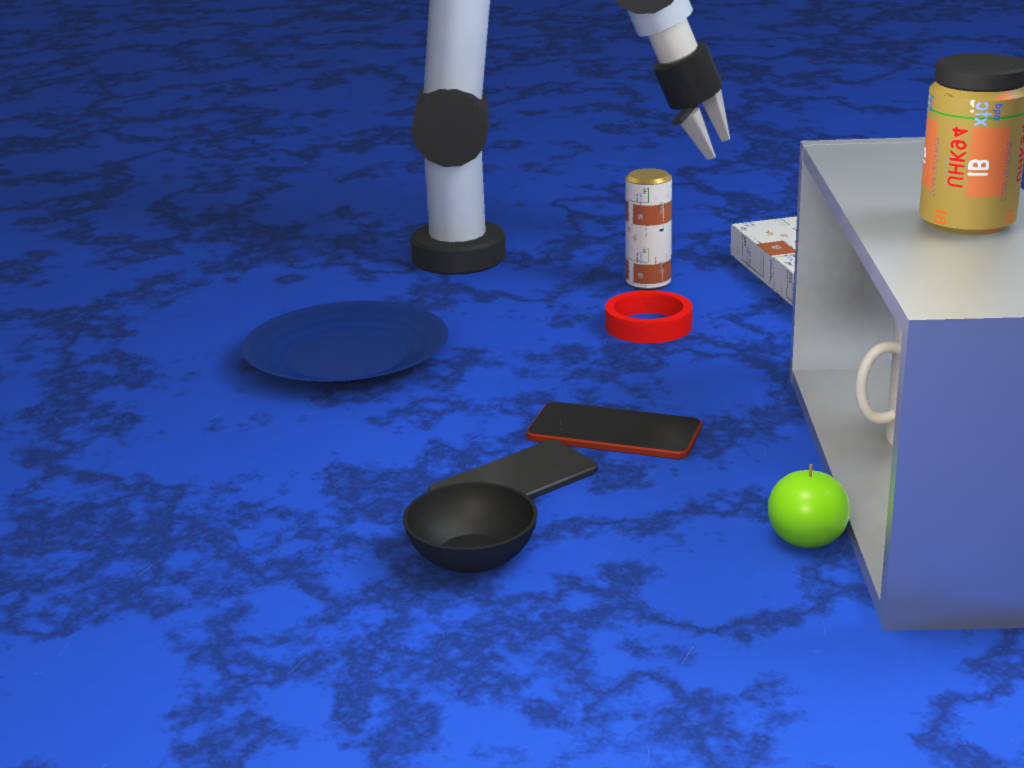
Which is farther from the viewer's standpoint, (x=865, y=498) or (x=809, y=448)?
(x=809, y=448)

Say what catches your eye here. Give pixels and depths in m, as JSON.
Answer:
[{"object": "jar", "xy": [974, 144], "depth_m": 1.060}, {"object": "bowl", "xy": [470, 525], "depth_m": 1.188}]

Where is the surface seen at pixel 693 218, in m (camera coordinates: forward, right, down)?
(1.918, 0.242, -0.220)

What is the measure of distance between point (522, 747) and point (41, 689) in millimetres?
349

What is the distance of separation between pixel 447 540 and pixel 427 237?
0.68 meters

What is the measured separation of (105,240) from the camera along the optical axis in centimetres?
192.6

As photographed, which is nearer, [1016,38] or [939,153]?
[939,153]

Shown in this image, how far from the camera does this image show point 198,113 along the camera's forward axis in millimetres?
2553

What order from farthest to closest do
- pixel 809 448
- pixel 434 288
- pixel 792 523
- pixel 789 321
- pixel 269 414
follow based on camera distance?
1. pixel 434 288
2. pixel 789 321
3. pixel 269 414
4. pixel 809 448
5. pixel 792 523

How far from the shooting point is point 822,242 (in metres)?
1.37

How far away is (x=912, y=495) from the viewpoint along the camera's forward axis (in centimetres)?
99.9

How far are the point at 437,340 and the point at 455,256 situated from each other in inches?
9.66

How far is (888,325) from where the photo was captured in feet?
4.62

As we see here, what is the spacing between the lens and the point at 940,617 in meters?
1.04

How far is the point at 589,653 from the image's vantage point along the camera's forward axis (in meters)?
1.03

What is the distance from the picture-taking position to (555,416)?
1.37 metres

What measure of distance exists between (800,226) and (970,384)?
0.43 m

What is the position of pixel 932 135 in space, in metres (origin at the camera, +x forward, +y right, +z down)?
(1.083, 0.316, -0.187)
